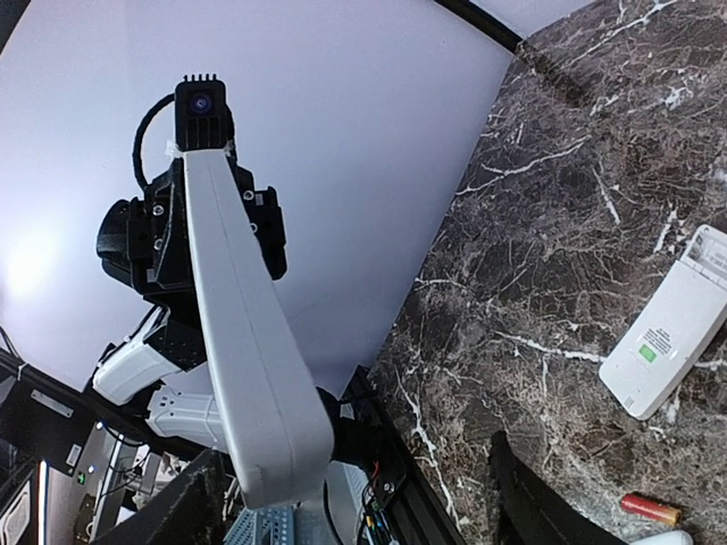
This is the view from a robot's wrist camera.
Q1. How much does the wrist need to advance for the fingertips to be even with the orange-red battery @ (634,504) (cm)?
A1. About 2.9 cm.

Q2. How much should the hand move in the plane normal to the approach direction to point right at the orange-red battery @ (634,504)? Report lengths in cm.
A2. Right 17.5 cm and down 11.5 cm.

